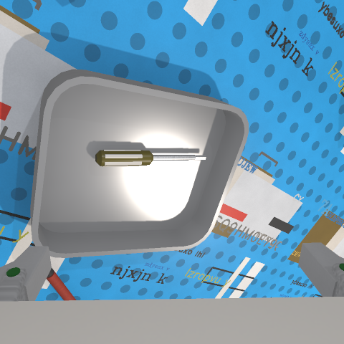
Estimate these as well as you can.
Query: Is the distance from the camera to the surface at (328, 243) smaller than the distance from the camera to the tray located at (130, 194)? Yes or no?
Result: no
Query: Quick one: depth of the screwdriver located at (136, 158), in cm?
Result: 21
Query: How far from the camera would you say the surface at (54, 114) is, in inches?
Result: 7
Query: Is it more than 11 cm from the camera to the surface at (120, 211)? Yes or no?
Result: yes
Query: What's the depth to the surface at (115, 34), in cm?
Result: 18
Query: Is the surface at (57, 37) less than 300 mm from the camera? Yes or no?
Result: yes
